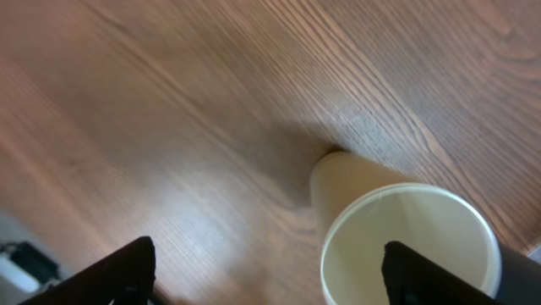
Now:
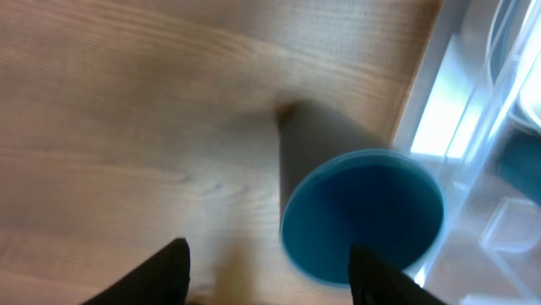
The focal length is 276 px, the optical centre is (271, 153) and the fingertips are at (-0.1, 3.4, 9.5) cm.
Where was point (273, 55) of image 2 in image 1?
[438, 159]
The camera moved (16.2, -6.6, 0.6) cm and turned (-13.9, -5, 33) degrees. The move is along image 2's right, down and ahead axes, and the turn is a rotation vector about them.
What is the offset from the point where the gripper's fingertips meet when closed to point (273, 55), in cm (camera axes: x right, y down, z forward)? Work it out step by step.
In image 1: (438, 159)
Lens distortion: small
With the camera's turn undone = (438, 159) rotated by (13.9, 5, -33) degrees = (437, -20)
Disparity in x = 437 - 273 = 164 px
Pixels from centre = 437 - 271 = 166 px
Depth = (focal length * move right - pixels from centre * move ahead) / disparity = (276 * 16.2 - 166 * 0.6) / 164 = (4471.2 - 99.6) / 164 = 4371.6 / 164 = 26.7 cm
Right of the camera = (x - centre x) * depth / focal length = (273 - 271) * 26.7 / 276 = 0.2 cm
Down from the camera = (y - centre y) * depth / focal length = (55 - 153) * 26.7 / 276 = -9.5 cm
From the fingertips = (right, down, depth) - fingertips = (0.2, -9.5, 26.7) - (-0.1, 3.4, 9.5) = (0.3, -12.9, 17.2) cm
Between the fingers? no
